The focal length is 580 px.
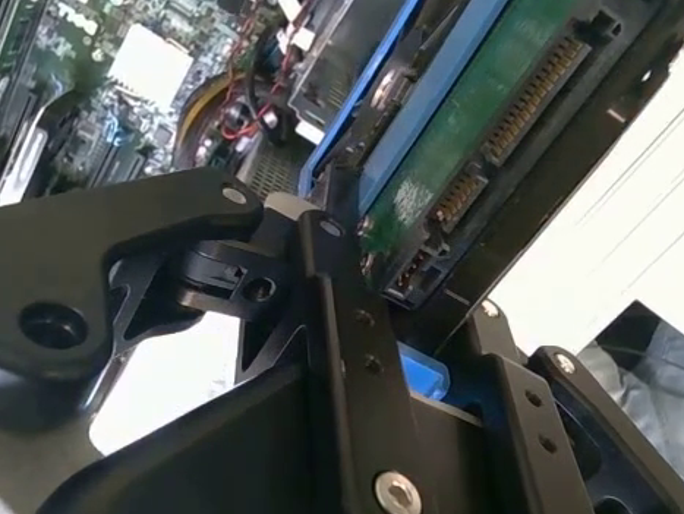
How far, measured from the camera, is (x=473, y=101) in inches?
4.51

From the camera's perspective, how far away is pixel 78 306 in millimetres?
72

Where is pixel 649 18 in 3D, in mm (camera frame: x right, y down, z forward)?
(51, -39, 92)

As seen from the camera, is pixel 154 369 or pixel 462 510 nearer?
pixel 462 510

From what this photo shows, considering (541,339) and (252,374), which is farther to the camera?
(541,339)

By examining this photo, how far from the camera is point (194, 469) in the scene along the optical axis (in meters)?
0.067

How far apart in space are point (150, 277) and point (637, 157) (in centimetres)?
46.8

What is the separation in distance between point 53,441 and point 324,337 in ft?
0.121

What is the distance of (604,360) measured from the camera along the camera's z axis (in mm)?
965

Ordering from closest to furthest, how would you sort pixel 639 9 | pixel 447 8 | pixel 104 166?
pixel 639 9 → pixel 447 8 → pixel 104 166

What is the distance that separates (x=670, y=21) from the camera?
3.55 inches

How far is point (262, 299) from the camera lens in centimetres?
11.1

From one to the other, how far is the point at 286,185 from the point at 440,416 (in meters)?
0.271

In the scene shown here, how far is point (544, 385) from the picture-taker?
0.104 m

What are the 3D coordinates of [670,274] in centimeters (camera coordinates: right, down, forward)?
(32.4, 1.7, 56.1)

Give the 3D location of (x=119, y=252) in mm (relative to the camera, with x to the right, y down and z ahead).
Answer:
(-32, -1, 84)

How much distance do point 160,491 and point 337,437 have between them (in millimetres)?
21

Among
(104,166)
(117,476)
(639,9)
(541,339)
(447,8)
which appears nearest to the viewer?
(117,476)

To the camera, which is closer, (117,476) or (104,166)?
(117,476)

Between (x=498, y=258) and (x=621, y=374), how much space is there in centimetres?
98.9

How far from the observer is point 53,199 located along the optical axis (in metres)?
0.086

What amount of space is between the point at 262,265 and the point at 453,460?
0.047 metres

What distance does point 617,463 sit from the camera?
10.1cm
